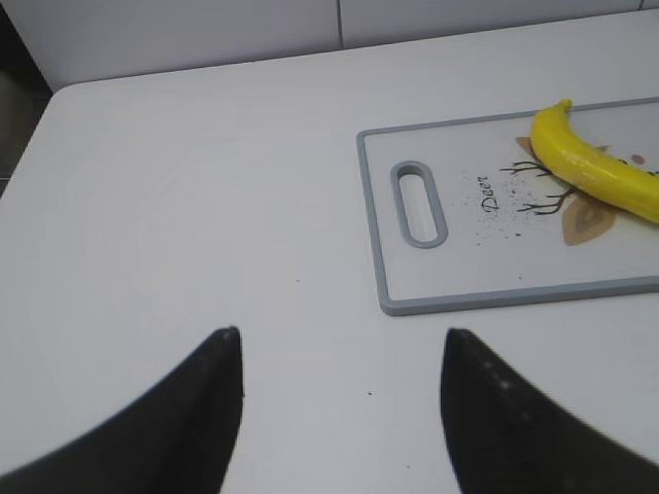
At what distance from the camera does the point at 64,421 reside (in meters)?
0.363

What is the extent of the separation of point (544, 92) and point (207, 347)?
0.558 metres

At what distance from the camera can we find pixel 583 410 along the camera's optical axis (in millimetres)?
337

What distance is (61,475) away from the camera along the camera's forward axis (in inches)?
2.51

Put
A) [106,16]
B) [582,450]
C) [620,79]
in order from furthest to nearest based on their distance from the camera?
[106,16] → [620,79] → [582,450]

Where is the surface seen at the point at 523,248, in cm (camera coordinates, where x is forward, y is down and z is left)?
(42.1, 1.4, -15.8)

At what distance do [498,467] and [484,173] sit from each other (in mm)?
428

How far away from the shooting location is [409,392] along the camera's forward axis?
0.355 metres

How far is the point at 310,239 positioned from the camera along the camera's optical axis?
1.494ft

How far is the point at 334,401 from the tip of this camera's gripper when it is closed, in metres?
0.251

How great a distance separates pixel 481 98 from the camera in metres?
0.568

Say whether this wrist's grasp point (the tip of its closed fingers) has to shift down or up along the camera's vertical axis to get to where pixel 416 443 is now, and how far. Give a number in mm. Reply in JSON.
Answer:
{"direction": "down", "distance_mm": 106}

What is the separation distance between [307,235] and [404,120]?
18.8 cm

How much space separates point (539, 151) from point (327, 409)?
30.3cm

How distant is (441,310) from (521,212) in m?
0.125

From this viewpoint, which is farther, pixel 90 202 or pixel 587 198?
pixel 90 202

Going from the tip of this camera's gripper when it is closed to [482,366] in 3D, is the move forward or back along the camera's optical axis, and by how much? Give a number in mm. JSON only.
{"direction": "back", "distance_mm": 23}

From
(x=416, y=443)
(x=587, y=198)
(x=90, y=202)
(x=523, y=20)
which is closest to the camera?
(x=416, y=443)

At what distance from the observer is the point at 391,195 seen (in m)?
0.478

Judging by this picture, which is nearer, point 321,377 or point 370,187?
point 321,377

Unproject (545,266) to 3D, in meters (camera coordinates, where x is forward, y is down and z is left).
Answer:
(0.407, 0.028, -0.170)

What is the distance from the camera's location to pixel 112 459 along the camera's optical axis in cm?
6.8

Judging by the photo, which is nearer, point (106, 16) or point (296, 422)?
point (296, 422)

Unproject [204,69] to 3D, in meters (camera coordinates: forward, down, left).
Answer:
(0.666, -0.213, 0.168)

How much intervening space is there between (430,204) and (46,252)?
0.359 metres

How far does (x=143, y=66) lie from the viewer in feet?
2.191

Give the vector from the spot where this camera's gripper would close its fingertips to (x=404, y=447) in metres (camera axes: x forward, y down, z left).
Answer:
(0.211, 0.108, -0.044)
